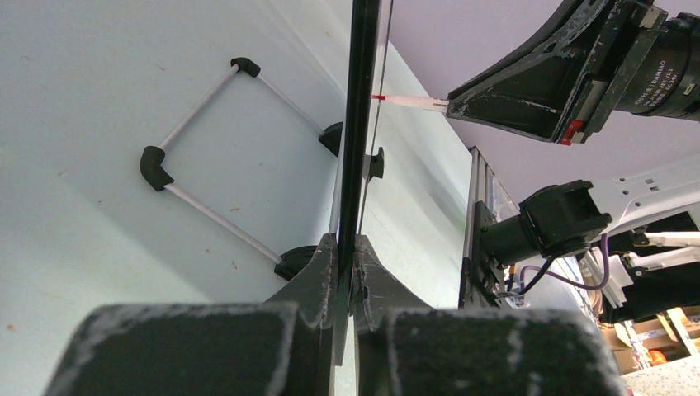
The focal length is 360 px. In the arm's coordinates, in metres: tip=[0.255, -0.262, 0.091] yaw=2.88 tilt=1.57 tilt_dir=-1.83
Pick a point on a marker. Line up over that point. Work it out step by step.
Marker: pixel (423, 102)
Going straight down, the gripper lands at: (234, 306)
Error right in the picture ≈ 0.073 m
Error up in the picture ≈ 0.163 m
Picture right, in the arm's axes = (cos(yaw), sin(yaw)) = (cos(2.88), sin(2.88)) = (-0.966, 0.259)
Picture up, in the arm's axes = (-sin(yaw), cos(yaw)) = (-0.259, -0.966)
Move = error right × picture right + error up × picture up = 0.073 × (-0.966, 0.259) + 0.163 × (-0.259, -0.966) = (-0.113, -0.139) m
Target = tip + move = (0.255, -0.262) + (-0.113, -0.139) = (0.142, -0.401) m
Length of the move = √((-0.113)² + (-0.139)²) = 0.179 m
Already lined up (within 0.02 m)? 0.179 ≥ 0.02, so no
